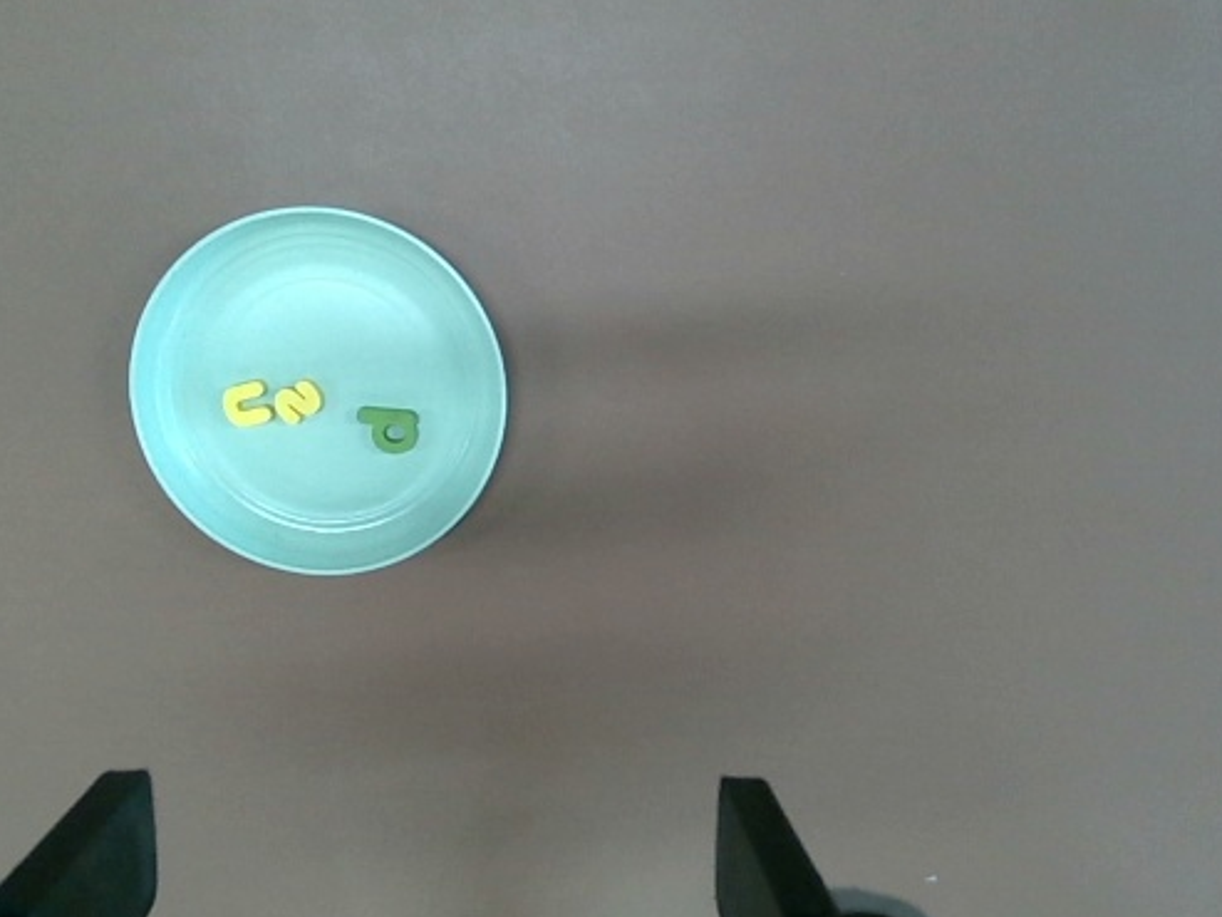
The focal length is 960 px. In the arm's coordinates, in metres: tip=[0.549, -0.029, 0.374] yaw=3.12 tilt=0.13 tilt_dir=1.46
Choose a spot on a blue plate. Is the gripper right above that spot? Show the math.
Blue plate: at (318, 397)
Spot straight below the gripper: (489, 401)
Error right in the image ≈ -0.094 m
Error up in the image ≈ 0.001 m
Image right, in the arm's axes = (cos(yaw), sin(yaw)) = (cos(3.12), sin(3.12)) = (-1.000, 0.022)
Image up, in the arm's axes = (-sin(yaw), cos(yaw)) = (-0.022, -1.000)
Move = error right * image right + error up * image up = -0.094 * (-1.000, 0.022) + 0.001 * (-0.022, -1.000) = (0.094, -0.003) m
Target = tip + move = (0.549, -0.029) + (0.094, -0.003) = (0.643, -0.032) m
Length of the move = sqrt(0.094^2 + (-0.003)^2) = 0.094 m
Lined up (within 0.02 m)? 0.094 >= 0.02, so no
